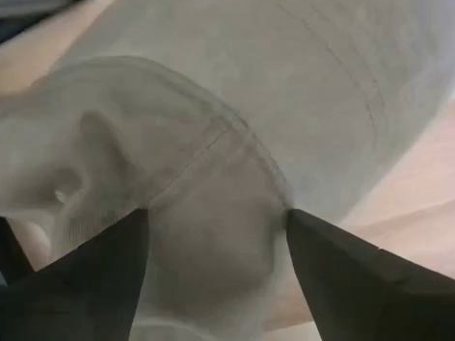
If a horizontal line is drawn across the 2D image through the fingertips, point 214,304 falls below it.
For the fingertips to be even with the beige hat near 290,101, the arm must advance 3.4 cm.
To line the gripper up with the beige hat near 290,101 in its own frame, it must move 3.7 cm up.
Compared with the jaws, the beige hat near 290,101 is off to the right.
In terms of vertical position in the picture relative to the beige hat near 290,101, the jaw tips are further down.
